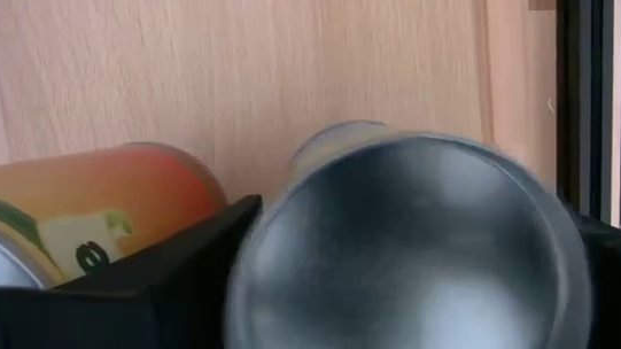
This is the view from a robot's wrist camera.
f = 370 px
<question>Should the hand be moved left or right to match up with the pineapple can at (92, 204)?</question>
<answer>left</answer>
